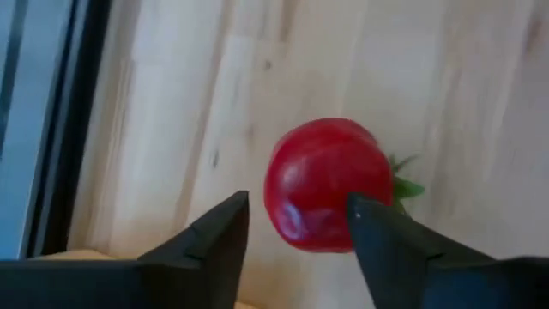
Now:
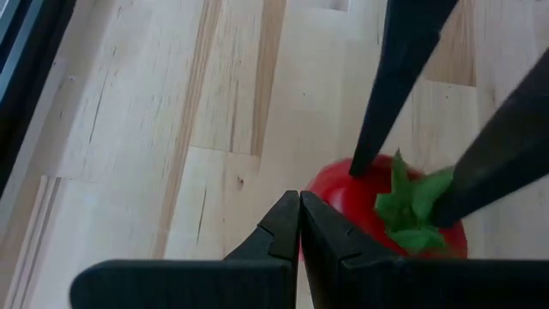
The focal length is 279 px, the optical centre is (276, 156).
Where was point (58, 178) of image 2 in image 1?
[132, 62]
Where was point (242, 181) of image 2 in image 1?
[269, 64]
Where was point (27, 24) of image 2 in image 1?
out of view
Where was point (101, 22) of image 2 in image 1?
out of view
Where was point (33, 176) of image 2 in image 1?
[115, 59]
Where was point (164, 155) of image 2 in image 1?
[207, 42]
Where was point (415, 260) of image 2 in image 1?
on the gripper
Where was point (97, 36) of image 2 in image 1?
out of view
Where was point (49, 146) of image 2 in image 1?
[124, 35]
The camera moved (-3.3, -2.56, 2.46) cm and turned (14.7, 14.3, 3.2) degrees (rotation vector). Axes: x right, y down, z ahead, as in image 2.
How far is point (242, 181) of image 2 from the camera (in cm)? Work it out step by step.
In image 1: (269, 64)
Lens distortion: small
Without the rotation = (269, 64) rotated by (-14.7, -14.3, -3.2) degrees = (196, 139)
Shift in x = 196 - 242 = -46 px
Pixels from centre = 196 - 276 = -80 px
Depth = (focal length * move right - pixels from centre * move ahead) / shift = (279 * (-3.3) - (-80) * 2.46) / (-46) = (-920.7 - (-196.8)) / (-46) = -723.9 / (-46) = 15.7 cm
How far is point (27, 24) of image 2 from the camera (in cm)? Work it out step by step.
In image 1: out of view, so can't triangulate
Estimated depth ≈ 16.2 cm
